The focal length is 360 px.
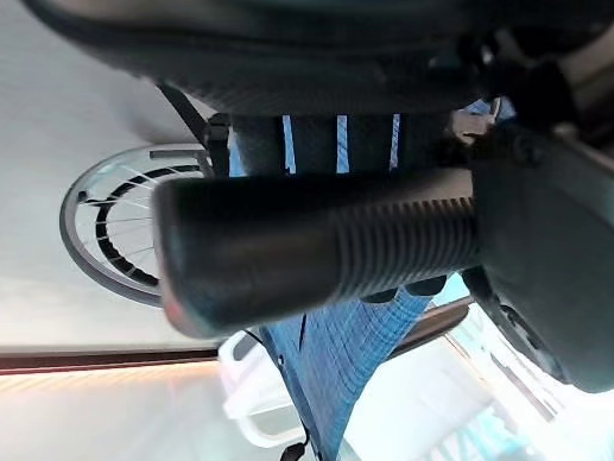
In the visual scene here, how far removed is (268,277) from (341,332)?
0.479 ft

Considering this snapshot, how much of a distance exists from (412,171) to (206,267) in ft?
0.17

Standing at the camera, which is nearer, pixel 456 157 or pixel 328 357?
pixel 456 157

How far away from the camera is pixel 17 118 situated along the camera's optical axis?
66.8 cm

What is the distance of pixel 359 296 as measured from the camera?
7.9cm

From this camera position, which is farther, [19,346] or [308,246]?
[19,346]

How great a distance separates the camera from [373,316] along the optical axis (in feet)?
0.58

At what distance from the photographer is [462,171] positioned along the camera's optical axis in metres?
0.09

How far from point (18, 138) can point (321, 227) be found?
80.6 centimetres

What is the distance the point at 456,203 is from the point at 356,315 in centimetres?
11.9

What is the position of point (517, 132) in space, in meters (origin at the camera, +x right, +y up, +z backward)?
(0.036, 0.017, -0.058)

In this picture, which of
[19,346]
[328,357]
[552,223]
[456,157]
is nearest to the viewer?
[552,223]

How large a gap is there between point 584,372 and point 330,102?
0.08 metres

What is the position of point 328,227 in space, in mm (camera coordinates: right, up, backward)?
(4, 1, -71)

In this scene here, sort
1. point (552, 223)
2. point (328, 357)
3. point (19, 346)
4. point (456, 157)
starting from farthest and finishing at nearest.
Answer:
point (19, 346), point (328, 357), point (456, 157), point (552, 223)

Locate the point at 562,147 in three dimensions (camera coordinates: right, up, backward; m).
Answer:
(0.040, 0.013, -0.052)

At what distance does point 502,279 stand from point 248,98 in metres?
0.07

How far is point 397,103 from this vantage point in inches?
2.68

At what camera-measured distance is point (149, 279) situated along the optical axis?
0.75m

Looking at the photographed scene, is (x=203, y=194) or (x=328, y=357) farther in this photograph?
(x=328, y=357)

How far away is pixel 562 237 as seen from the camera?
0.196ft

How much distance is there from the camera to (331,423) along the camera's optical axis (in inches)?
8.65

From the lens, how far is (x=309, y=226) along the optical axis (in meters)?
0.07
